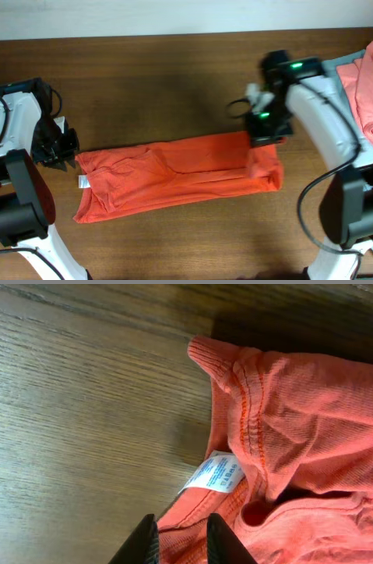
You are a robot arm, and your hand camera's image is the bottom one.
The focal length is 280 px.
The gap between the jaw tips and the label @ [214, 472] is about 48 mm.
